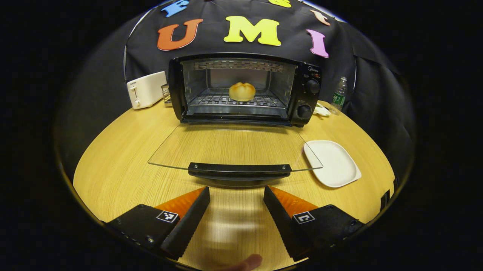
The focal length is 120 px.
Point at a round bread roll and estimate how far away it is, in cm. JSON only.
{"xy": [242, 91], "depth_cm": 25.7}
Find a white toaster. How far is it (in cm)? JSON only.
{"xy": [146, 89], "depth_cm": 31.8}
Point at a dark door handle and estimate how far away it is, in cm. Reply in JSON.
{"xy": [239, 170], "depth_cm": 14.1}
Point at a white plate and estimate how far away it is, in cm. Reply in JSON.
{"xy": [332, 163], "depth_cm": 18.2}
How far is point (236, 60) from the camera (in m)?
0.179
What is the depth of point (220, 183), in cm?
14.6
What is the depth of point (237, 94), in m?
0.263
